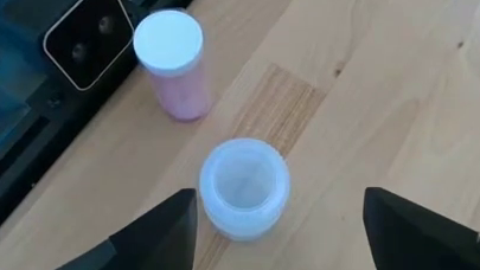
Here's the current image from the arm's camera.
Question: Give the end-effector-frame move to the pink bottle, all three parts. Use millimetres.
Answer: 41 millimeters to the left, 41 millimeters up and 56 millimeters forward to get there.

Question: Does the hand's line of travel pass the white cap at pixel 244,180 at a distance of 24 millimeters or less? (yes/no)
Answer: Yes.

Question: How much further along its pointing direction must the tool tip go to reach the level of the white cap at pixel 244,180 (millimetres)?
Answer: 24 millimeters from the fingertips.

